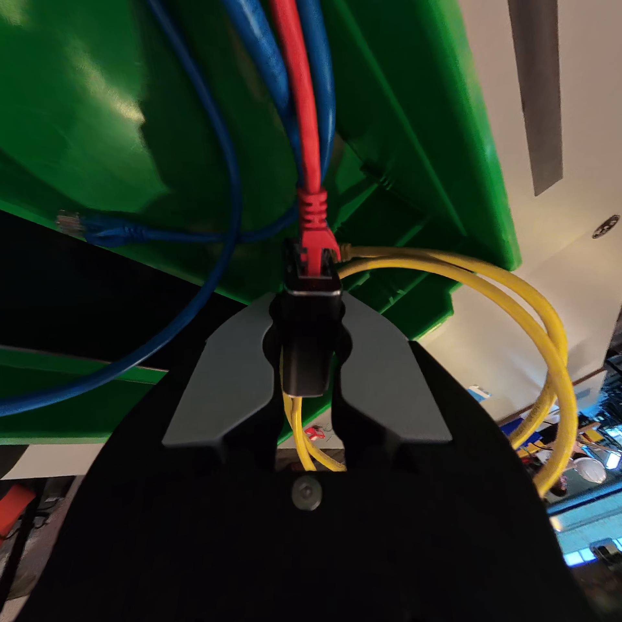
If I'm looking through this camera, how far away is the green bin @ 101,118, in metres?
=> Approx. 0.116 m.
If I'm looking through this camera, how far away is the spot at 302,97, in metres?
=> Approx. 0.065 m.
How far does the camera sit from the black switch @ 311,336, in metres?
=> Approx. 0.108 m.
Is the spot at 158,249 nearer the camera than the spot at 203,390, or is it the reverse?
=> The spot at 203,390.
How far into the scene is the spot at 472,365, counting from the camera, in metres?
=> Approx. 0.572 m.
